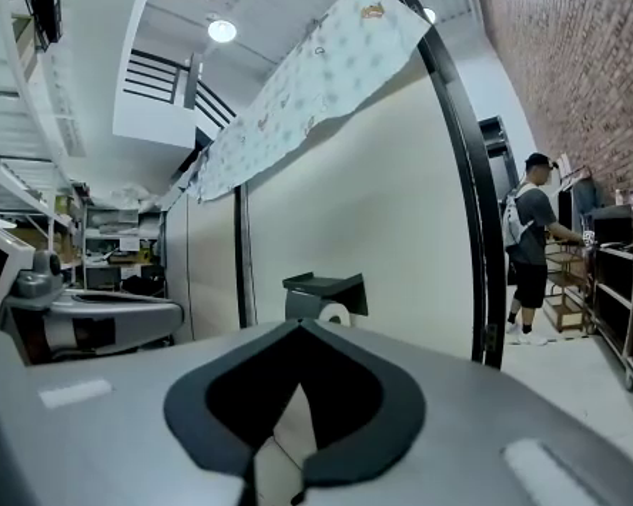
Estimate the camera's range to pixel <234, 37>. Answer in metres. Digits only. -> 2.890
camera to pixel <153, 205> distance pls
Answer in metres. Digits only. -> 2.623
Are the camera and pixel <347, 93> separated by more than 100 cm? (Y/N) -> N
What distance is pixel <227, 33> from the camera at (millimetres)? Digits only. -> 2610
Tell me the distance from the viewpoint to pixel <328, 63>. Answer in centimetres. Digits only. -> 44.3
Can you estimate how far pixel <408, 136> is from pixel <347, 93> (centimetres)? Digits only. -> 20.6
